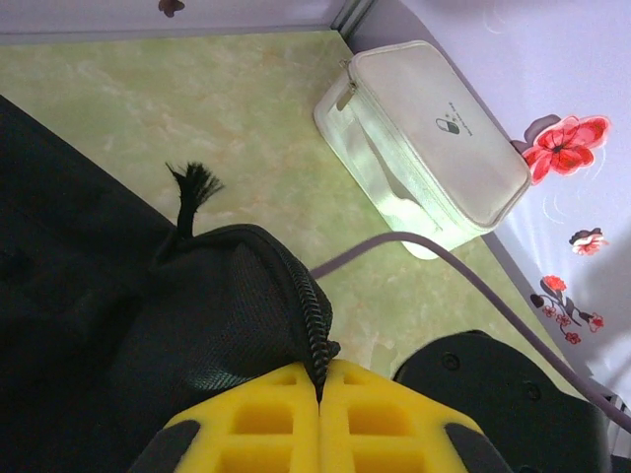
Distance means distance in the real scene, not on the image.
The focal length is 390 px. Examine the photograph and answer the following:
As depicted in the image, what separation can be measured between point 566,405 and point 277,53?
1.678ft

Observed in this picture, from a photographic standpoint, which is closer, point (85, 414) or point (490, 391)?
point (490, 391)

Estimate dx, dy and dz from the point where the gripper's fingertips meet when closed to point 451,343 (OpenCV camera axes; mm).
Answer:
(47, 8, 41)

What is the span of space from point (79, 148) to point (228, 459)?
13.63 inches

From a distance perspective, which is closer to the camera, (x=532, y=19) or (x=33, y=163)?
(x=33, y=163)

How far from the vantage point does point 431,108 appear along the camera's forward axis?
47.0 centimetres

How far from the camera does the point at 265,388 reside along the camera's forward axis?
0.247 feet

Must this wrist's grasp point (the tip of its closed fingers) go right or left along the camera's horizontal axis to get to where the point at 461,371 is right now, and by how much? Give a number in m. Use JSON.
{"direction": "right", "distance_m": 0.048}

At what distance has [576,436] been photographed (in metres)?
0.117

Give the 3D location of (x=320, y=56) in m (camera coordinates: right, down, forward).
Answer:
(0.008, -0.263, 0.564)

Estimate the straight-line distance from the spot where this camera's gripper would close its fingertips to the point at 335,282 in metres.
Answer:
0.312

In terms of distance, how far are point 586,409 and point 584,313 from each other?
0.557 m

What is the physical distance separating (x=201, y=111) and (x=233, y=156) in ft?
0.194

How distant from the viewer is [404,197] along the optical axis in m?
0.431

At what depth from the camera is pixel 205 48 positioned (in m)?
0.453

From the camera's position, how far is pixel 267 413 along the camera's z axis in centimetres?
7.2

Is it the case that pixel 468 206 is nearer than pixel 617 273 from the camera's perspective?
Yes

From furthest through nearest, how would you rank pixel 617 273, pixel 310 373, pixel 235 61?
pixel 617 273, pixel 235 61, pixel 310 373

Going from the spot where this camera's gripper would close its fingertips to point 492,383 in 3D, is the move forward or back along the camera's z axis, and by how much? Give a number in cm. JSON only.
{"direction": "forward", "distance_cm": 3.2}

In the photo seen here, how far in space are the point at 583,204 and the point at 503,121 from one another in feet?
0.517

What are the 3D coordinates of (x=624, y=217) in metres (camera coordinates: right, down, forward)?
(0.402, -0.025, 0.499)

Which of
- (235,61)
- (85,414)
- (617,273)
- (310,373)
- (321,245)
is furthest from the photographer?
(617,273)

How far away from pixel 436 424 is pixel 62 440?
208 millimetres

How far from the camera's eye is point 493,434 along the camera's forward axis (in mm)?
117

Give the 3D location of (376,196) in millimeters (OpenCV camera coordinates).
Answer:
(71, -47, 456)

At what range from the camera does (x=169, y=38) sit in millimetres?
432

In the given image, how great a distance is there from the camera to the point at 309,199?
0.436 m
